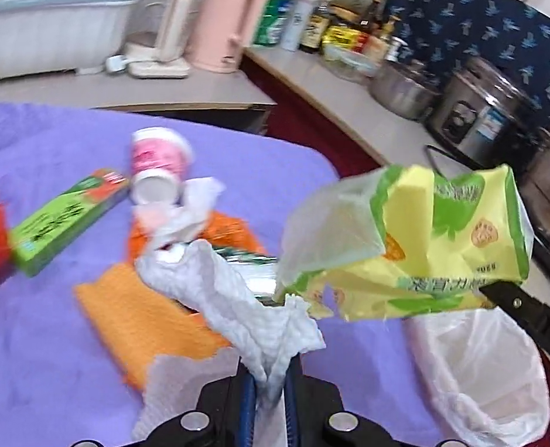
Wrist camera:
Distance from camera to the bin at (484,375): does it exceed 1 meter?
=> Nope.
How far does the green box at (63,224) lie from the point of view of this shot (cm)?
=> Approx. 29.6 centimeters.
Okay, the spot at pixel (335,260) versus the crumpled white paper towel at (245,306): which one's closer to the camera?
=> The crumpled white paper towel at (245,306).
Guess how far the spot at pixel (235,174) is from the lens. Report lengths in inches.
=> Approx. 19.5 inches.
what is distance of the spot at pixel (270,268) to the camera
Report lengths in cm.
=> Approx. 32.9 centimeters.
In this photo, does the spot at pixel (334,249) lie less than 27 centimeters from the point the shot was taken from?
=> Yep.
